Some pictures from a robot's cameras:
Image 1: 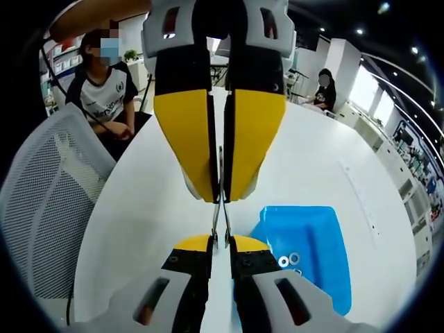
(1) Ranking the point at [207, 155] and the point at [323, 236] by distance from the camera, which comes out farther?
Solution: The point at [323, 236].
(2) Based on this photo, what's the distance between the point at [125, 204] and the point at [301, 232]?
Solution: Approximately 0.275 m.
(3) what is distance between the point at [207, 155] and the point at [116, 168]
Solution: Approximately 0.257 m.
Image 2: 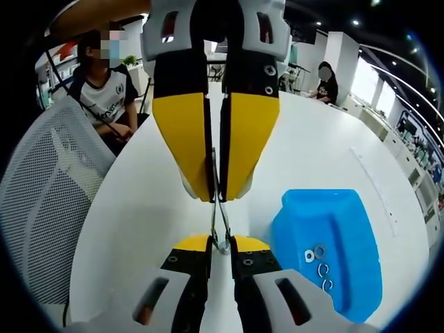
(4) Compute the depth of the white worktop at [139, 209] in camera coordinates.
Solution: Approximately 0.156 m.
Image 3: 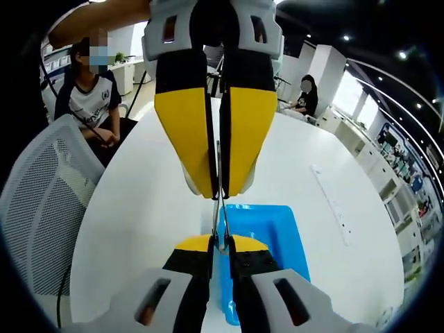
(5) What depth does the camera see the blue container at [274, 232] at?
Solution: Approximately 0.236 m.
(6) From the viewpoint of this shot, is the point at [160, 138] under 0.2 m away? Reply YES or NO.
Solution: NO.
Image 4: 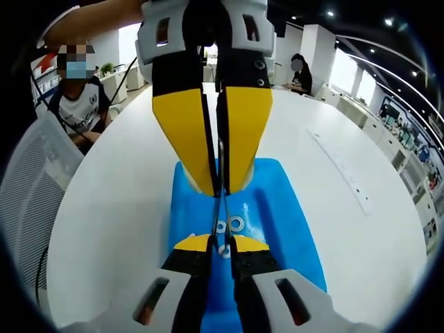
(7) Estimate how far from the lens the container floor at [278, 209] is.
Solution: Approximately 0.159 m.
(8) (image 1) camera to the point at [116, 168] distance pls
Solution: Approximately 0.223 m.
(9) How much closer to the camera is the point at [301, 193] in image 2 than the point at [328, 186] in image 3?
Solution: 0.255 m.
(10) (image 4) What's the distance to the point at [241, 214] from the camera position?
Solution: Approximately 0.173 m.
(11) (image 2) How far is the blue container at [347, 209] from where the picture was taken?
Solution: Approximately 0.140 m.
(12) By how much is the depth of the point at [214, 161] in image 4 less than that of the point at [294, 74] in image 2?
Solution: 1.608 m.
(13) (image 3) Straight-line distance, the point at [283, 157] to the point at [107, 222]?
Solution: Approximately 0.472 m.
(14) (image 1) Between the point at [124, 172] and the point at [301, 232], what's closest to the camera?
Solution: The point at [301, 232].
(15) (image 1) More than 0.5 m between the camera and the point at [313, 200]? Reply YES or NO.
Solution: NO.
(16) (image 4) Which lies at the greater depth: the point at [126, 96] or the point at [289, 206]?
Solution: The point at [126, 96].
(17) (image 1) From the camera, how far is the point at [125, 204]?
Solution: Approximately 0.181 m.
